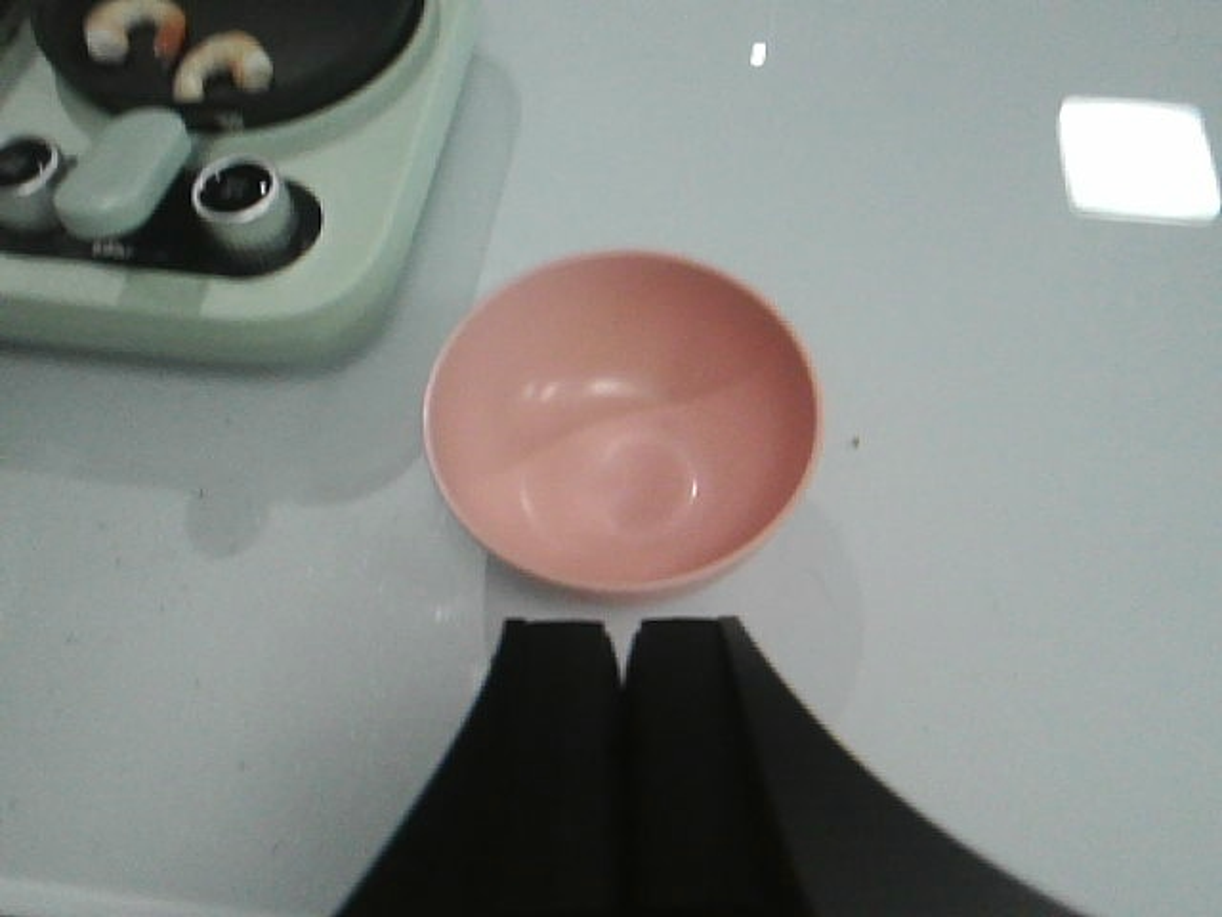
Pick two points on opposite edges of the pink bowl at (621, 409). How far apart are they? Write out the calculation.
Real span ≈ 13.2 cm
Edge pixels: (424, 423), (820, 423)
Span in pixels = 820 − 424 = 396 px
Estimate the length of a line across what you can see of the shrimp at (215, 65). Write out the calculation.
Real span ≈ 4.0 cm
Edge pixels: (176, 72), (270, 57)
Span in pixels = √((270 − 176)² + (72 − 57)²) = 95 px
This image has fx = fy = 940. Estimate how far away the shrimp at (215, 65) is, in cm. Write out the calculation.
Depth = focal length × real span ÷ span in pixels = 940 × 4.0 ÷ 95 = 39.6 cm
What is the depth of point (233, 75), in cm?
40.3
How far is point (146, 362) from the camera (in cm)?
40.2
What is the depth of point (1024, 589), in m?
0.341
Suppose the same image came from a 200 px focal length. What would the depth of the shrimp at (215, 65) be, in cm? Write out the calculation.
Depth = focal length × real span ÷ span in pixels = 200 × 4.0 ÷ 95 = 8.4 cm
